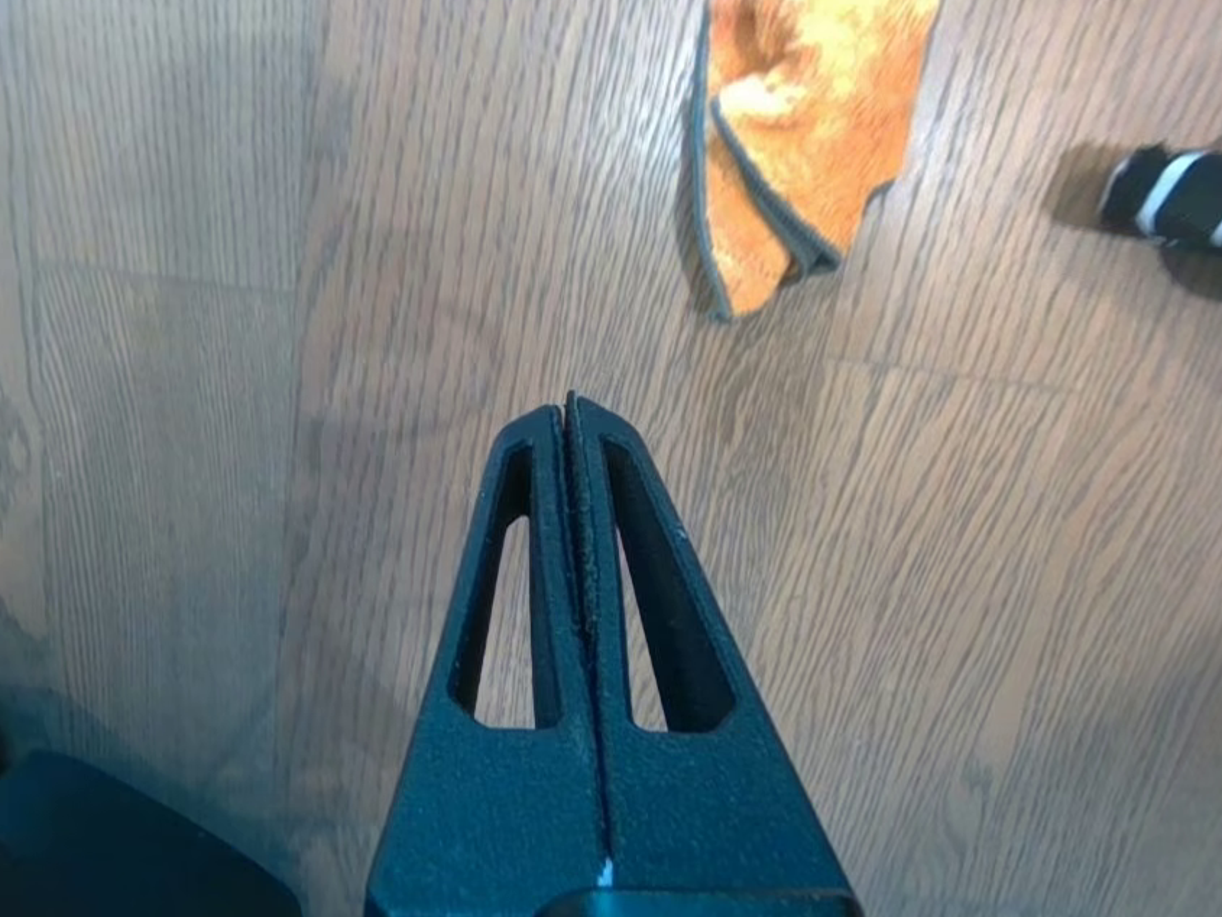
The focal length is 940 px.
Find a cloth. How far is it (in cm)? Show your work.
Location: (804, 122)
Edge pixels: (688, 109), (908, 148)
Span in pixels = √((908 − 688)² + (148 − 109)²) = 223 px
Actual span ≈ 9.0 cm
Depth = focal length × actual span ÷ span in pixels = 940 × 9.0 ÷ 223 = 37.9 cm
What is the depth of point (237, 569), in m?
0.489
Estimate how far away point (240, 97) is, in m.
0.412
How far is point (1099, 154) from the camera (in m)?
0.404
